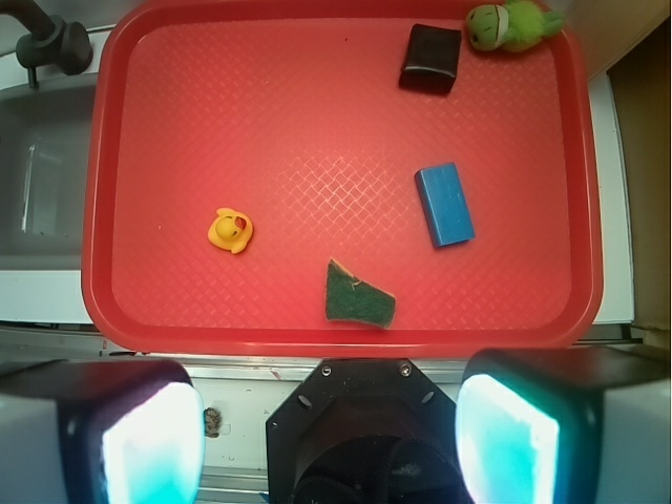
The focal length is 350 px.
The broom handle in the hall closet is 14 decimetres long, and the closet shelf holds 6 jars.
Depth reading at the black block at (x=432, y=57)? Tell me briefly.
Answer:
I'd estimate 10.2 inches.
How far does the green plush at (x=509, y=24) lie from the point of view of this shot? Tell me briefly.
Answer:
9.9 inches from the camera.
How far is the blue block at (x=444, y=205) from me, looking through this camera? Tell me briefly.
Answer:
It's 10.1 inches away.
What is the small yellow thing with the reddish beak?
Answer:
It's a small toy duck.
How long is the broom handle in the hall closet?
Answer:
The broom handle is 14 decimetres long.
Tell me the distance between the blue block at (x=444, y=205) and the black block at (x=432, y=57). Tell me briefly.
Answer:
That's roughly 4.6 inches.
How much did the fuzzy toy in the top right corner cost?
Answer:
I can't tell its price from the photo.
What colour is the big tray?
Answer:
Red
